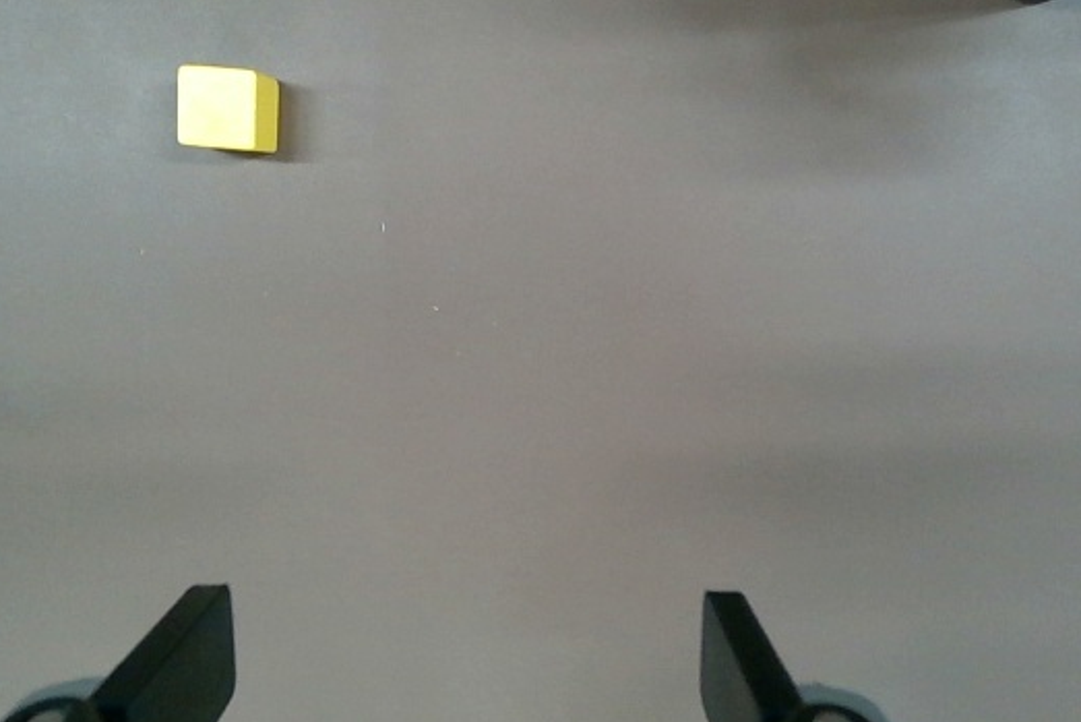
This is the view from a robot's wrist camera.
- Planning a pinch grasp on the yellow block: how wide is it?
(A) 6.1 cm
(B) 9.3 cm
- (A) 6.1 cm
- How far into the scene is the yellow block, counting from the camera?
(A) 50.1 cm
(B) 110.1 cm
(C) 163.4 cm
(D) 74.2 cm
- (A) 50.1 cm
